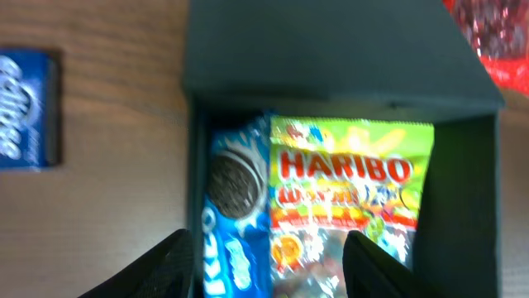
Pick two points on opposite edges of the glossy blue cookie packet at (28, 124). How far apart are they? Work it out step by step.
Physical size ≈ 7.6 cm
Edge pixels: (28, 50), (28, 169)
Size in the image = 169 - 50 = 119 px
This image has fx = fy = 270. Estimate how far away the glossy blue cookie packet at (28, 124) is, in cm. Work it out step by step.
Distance = focal length * physical size / size in the image = 270 * 7.6 / 119 = 17.2 cm
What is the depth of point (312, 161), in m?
0.207
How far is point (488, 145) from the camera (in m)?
0.178
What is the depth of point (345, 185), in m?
0.204
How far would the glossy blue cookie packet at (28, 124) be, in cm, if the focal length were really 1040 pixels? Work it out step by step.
Distance = focal length * physical size / size in the image = 1040 * 7.6 / 119 = 66.4 cm
